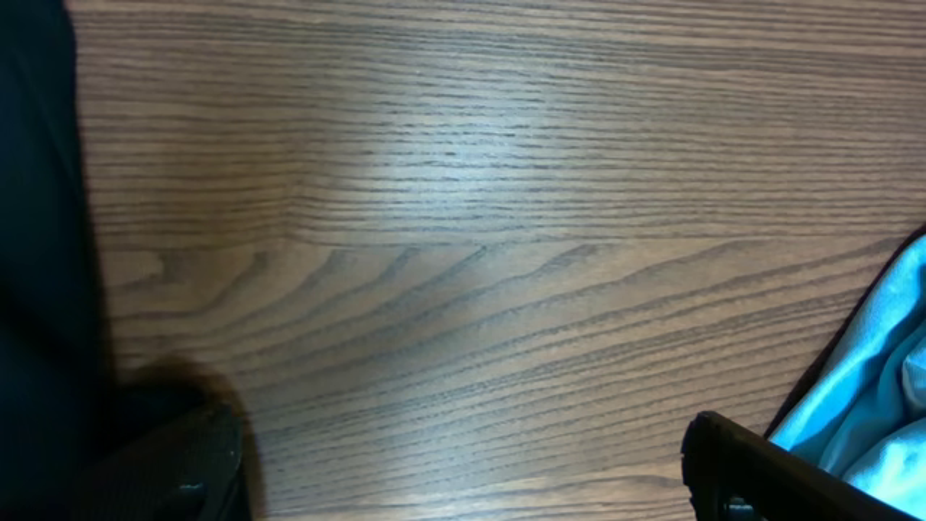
Please estimate how far the pale blue cloth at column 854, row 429 lies ahead of the gripper tips along its pointing axis. (Unit: cm) Just the number. 12.6
Side offset from my fingertips to the pale blue cloth (cm)? Just the number. Positive means right. 22.2
